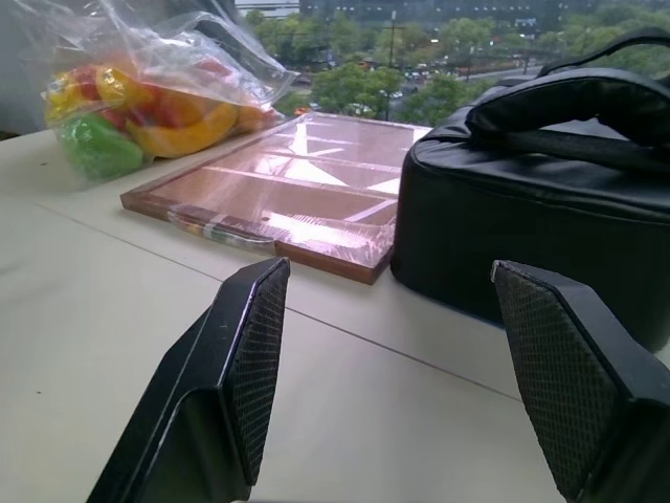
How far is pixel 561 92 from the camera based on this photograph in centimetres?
24.1

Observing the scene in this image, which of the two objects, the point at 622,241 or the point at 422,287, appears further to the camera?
the point at 422,287

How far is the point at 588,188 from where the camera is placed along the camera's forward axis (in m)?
0.228

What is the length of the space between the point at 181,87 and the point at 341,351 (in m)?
0.431

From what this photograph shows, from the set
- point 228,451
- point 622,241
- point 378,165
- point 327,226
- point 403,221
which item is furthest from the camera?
point 378,165

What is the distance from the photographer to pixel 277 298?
8.9 cm

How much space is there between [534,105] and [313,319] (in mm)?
208

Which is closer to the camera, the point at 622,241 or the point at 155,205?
the point at 622,241

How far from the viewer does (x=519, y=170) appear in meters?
0.252

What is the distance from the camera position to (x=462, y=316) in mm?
308

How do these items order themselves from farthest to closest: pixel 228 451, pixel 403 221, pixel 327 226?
pixel 327 226 → pixel 403 221 → pixel 228 451

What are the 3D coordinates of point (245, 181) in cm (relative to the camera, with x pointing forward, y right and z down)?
(50.0, -10.2, -8.4)

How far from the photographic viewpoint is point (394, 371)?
270mm

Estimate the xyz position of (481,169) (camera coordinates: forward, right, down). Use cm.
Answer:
(25.7, 9.4, -5.1)

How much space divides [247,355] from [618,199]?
0.751 ft

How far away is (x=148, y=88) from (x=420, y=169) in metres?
0.410

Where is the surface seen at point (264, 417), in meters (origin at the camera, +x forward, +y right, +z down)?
(0.076, -0.012, 0.030)

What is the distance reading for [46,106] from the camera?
502mm

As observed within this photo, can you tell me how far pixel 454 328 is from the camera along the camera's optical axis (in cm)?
30.0

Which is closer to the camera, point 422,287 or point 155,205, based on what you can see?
point 422,287

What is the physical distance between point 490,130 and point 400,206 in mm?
80

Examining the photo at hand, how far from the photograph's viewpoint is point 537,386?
0.078m

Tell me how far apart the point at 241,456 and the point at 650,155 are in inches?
11.19
